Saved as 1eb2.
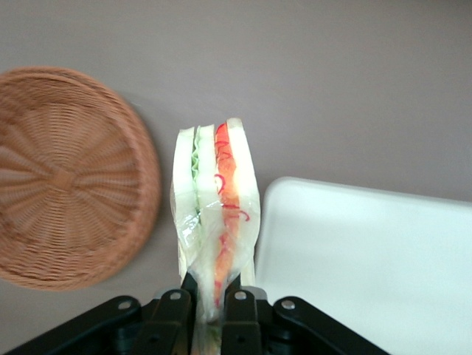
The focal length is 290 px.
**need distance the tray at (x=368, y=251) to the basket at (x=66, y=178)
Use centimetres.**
The 3D distance between the tray at (x=368, y=251) and the basket at (x=66, y=178) comes to 46.0 cm.

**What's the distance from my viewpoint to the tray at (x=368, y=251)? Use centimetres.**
The tray at (x=368, y=251) sits 43.3 cm from the camera.

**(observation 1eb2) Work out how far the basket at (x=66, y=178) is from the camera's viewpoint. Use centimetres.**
The basket at (x=66, y=178) is at a depth of 40.8 cm.

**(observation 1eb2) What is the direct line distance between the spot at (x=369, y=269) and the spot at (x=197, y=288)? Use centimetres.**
Measured in 3D, the distance from the spot at (x=369, y=269) to the spot at (x=197, y=288) is 38.7 cm.

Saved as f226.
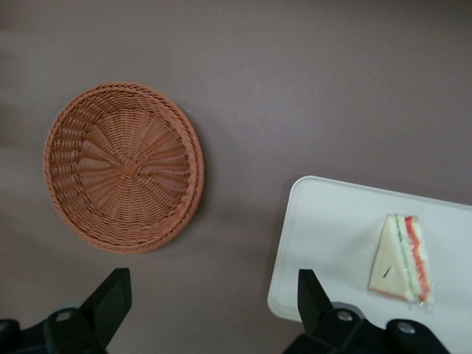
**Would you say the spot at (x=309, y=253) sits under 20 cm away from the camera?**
No

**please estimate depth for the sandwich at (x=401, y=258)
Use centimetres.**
The sandwich at (x=401, y=258) appears at a camera distance of 49.6 cm.

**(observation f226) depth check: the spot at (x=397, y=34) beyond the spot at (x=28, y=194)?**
No

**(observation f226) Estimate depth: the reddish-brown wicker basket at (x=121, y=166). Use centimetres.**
The camera is separated from the reddish-brown wicker basket at (x=121, y=166) by 52.9 cm.

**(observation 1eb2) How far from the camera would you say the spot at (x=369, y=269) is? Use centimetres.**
The range from the camera to the spot at (x=369, y=269) is 43.5 cm.

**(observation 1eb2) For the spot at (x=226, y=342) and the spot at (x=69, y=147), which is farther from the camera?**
Of the spot at (x=226, y=342) and the spot at (x=69, y=147), the one with the larger depth is the spot at (x=69, y=147).

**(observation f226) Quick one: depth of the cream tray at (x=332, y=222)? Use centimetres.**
The range from the camera to the cream tray at (x=332, y=222) is 50.6 cm.

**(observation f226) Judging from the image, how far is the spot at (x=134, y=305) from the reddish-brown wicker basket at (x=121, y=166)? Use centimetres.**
Going straight from the spot at (x=134, y=305) to the reddish-brown wicker basket at (x=121, y=166) covers 27.8 cm.

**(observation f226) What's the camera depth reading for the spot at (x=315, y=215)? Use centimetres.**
The spot at (x=315, y=215) sits 50.8 cm from the camera.

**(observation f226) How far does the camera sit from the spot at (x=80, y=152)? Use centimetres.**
Looking through the camera, the spot at (x=80, y=152) is about 53.9 cm away.

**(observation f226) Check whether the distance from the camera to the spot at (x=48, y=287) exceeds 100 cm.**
No

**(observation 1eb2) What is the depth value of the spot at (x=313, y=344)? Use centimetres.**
From the lens, the spot at (x=313, y=344) is about 9.2 cm away.

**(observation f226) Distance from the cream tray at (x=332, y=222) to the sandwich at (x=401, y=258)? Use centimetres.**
The 3D distance between the sandwich at (x=401, y=258) and the cream tray at (x=332, y=222) comes to 13.4 cm.

